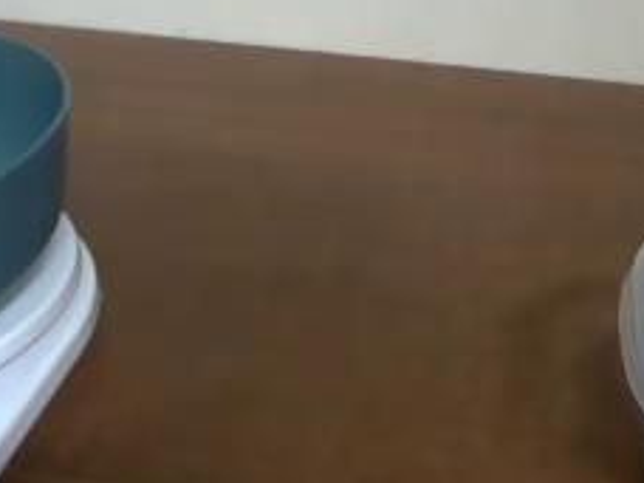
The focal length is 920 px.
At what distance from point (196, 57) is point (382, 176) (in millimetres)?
197

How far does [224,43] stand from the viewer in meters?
0.65

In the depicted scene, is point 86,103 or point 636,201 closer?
point 636,201

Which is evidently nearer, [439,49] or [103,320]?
[103,320]

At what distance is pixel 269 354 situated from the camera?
37.7cm

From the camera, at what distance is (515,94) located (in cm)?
57.8

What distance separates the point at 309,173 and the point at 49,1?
0.937ft

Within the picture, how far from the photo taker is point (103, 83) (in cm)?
59.4

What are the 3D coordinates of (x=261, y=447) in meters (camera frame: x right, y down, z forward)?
(-0.020, 0.072, 0.336)

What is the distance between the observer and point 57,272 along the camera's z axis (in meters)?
0.36

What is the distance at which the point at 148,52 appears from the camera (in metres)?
0.63

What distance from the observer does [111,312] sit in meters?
0.40

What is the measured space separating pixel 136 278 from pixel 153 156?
0.364 ft

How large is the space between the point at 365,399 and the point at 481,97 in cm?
28.0

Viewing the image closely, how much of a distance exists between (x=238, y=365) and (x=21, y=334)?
0.08 metres

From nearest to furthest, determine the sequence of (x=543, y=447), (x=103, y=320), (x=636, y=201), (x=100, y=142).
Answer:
(x=543, y=447)
(x=103, y=320)
(x=636, y=201)
(x=100, y=142)

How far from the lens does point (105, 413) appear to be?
13.90 inches

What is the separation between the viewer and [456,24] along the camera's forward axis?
1.969ft

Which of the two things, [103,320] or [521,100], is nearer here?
[103,320]

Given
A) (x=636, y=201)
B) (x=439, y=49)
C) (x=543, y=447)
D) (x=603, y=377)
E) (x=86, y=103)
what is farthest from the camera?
(x=439, y=49)

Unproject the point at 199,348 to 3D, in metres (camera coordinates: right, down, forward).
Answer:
(-0.048, 0.042, 0.382)

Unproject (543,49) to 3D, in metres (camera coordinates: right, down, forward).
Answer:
(0.149, -0.129, 0.595)

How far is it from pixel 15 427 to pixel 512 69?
1.337ft
